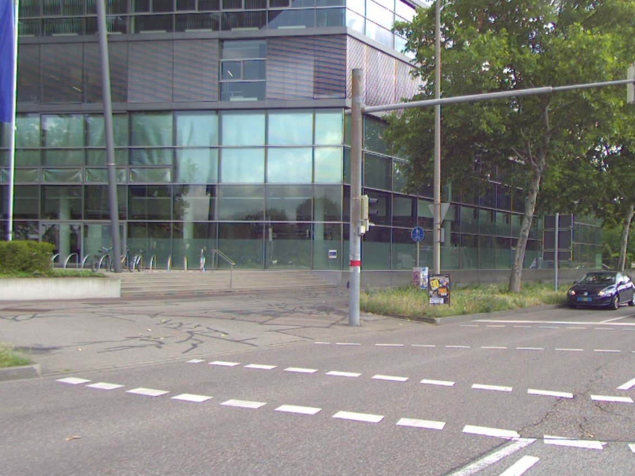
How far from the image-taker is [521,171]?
26860 mm

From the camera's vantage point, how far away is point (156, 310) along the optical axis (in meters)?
14.8

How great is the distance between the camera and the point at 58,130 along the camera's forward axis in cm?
2095

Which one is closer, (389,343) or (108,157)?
(389,343)

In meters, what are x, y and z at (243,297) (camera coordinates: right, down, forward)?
(-2.56, 2.02, 19.08)

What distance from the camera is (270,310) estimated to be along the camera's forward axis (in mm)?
15498

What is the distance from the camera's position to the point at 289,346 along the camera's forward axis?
1026 centimetres

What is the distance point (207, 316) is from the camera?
1369 centimetres

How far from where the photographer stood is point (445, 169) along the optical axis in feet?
79.8

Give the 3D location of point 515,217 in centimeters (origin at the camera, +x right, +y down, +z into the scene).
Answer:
(2158, -213, 5846)

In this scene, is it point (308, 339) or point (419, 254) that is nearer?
point (308, 339)

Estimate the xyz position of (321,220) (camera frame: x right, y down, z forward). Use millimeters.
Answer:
(259, -935, 29828)

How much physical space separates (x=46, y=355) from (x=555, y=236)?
25.9 m

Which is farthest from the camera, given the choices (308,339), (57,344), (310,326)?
(310,326)

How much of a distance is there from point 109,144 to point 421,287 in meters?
20.4

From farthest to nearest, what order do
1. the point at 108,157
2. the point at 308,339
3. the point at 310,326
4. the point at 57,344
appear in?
the point at 108,157, the point at 310,326, the point at 308,339, the point at 57,344

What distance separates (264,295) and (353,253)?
10042 millimetres

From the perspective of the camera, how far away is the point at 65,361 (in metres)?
7.89

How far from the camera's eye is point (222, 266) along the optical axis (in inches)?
1167

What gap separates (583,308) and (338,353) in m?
12.6

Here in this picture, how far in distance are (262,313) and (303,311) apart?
1.44 m

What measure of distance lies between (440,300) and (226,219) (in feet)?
55.0
